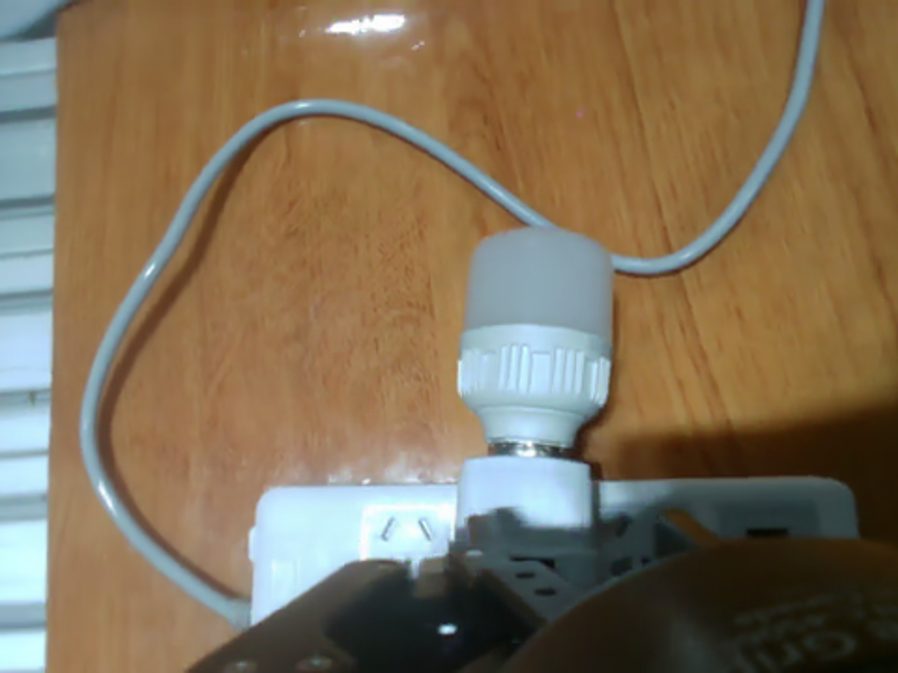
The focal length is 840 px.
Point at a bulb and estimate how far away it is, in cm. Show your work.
Location: (534, 374)
Edge pixels: (533, 453), (537, 229)
Size in pixels = sqrt((537 - 533)**2 + (453 - 229)**2) = 224 px
Real size ~ 6.9 cm
Depth = focal length * real size / size in pixels = 840 * 6.9 / 224 = 25.9 cm
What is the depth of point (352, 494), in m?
0.311
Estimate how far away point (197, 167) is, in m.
0.378
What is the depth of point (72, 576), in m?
0.345
